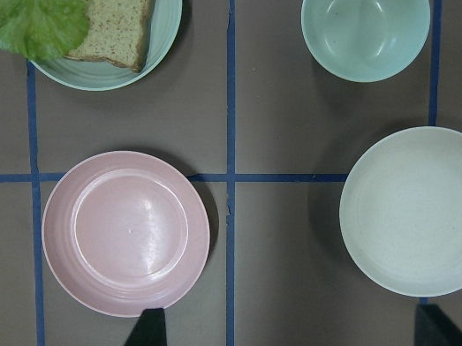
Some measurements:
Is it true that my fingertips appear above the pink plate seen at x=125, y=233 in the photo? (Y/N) N
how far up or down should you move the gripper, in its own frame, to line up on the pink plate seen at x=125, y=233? down by 0.063 m
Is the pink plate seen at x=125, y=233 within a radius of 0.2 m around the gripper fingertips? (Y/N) N
